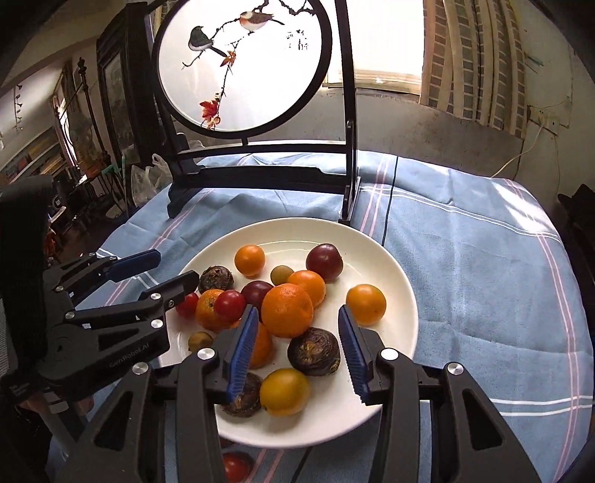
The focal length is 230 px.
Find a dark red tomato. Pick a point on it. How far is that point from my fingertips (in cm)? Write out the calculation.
Where the fingertips would meet: pixel (300, 316), depth ≈ 12.9 cm
Dark red tomato: pixel (230, 304), depth ≈ 18.4 cm
Ahead = object depth − fingertip depth = 18.4 − 12.9 = 5.5 cm
Right of the fingertips ≈ -5.9 cm
Down from the fingertips ≈ 0.7 cm
Straight-line distance = √(ahead² + right² + down²) = √(5.5² + (-5.9)² + 0.7²) = 8.1 cm
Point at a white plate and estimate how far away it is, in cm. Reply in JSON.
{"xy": [333, 411], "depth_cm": 14.4}
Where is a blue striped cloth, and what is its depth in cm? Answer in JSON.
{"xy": [482, 257], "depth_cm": 24.7}
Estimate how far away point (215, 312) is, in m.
0.186
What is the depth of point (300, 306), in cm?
17.4
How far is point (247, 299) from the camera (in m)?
0.201
